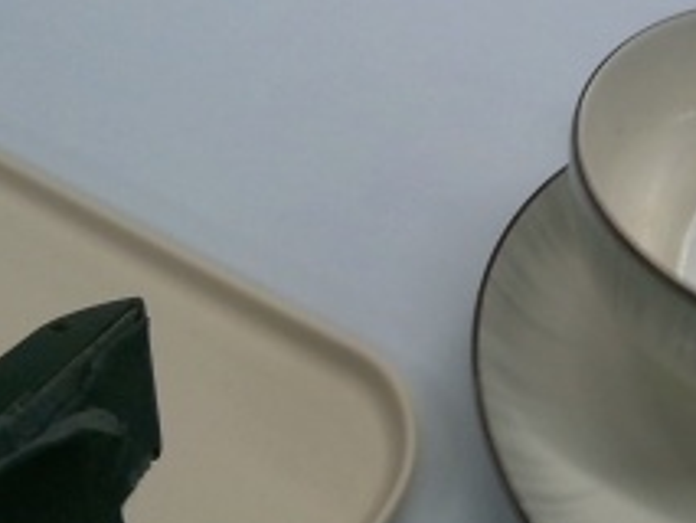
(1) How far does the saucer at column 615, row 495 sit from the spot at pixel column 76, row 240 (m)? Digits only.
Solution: 0.199
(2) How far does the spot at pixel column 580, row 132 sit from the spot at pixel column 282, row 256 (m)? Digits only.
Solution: 0.120
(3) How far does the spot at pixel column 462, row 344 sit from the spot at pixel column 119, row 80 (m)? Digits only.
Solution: 0.205
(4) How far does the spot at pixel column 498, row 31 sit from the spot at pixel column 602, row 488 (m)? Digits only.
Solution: 0.214
